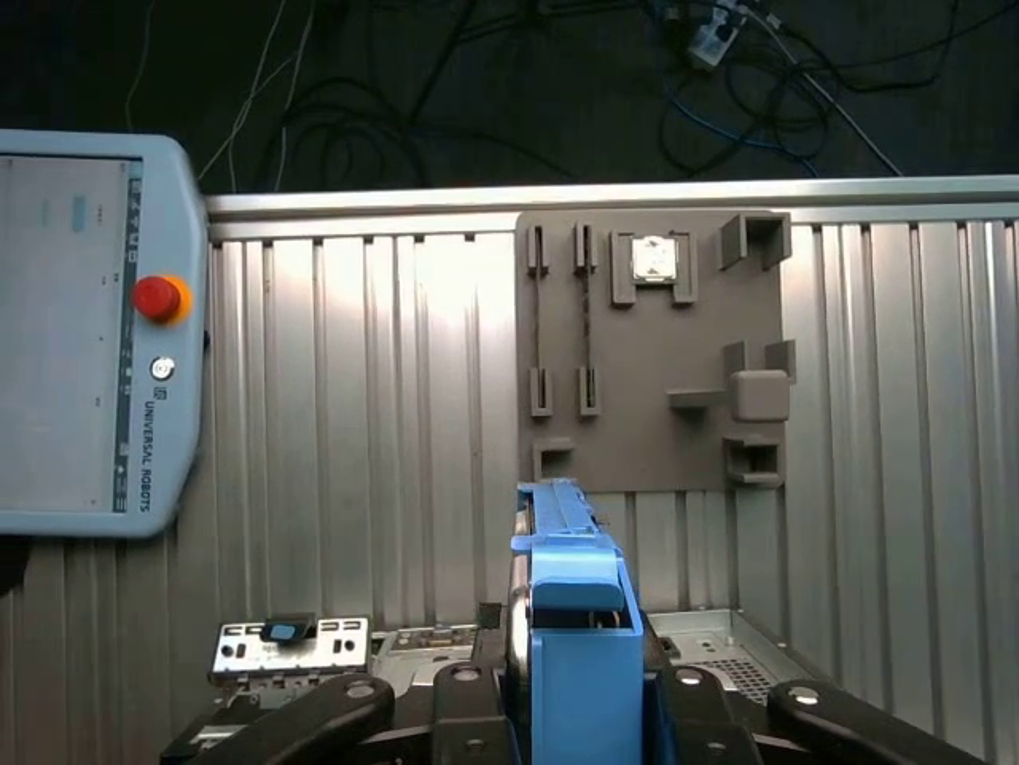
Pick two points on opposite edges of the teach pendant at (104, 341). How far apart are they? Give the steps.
Real span: about 29.4 cm
Edges: (104, 134), (104, 537)
Apparent span = 537 - 134 = 403 px
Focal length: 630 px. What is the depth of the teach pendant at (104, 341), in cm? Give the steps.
Distance = focal length * real span / apparent span = 630 * 29.4 / 403 = 46.0 cm
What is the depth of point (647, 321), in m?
0.485
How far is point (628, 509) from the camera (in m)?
0.491
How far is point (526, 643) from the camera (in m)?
0.118
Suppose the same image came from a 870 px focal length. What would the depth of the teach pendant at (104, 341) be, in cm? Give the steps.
Distance = focal length * real span / apparent span = 870 * 29.4 / 403 = 63.5 cm
